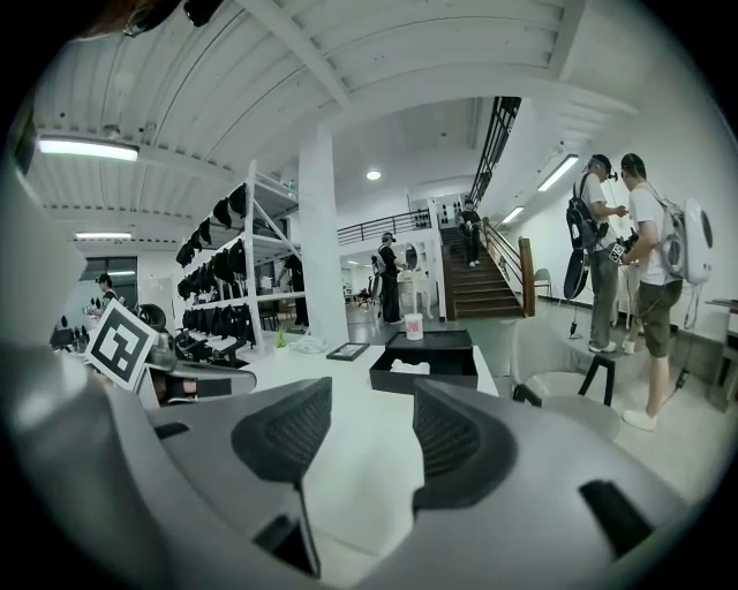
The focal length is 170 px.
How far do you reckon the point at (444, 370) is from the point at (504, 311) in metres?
3.15 m
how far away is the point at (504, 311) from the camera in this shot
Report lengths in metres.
2.70 m
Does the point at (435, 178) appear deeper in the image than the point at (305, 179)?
yes
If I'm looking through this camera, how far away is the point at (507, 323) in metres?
2.28 m
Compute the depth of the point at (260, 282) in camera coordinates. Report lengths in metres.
5.12 m
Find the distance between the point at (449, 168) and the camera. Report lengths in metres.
4.77 m
